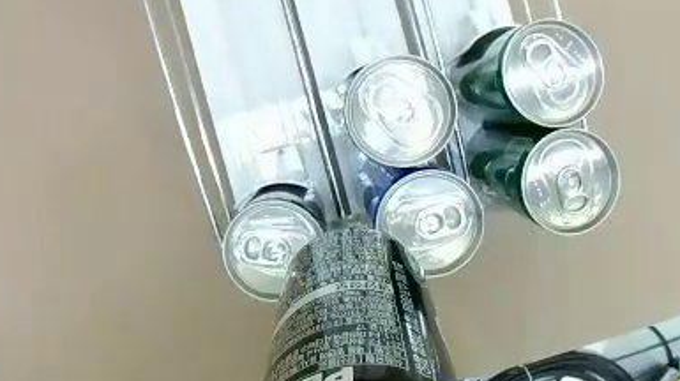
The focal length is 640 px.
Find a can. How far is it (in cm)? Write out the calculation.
Position in the image: (398, 99)
Endpoints: (395, 56), (405, 167)
Apparent size = sqrt((405 - 395)**2 + (167 - 56)**2) = 111 px
Actual size ~ 5.2 cm
Depth = focal length * actual size / apparent size = 640 * 5.2 / 111 = 30.0 cm
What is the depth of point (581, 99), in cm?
28.2
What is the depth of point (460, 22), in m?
0.40
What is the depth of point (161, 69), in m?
0.42
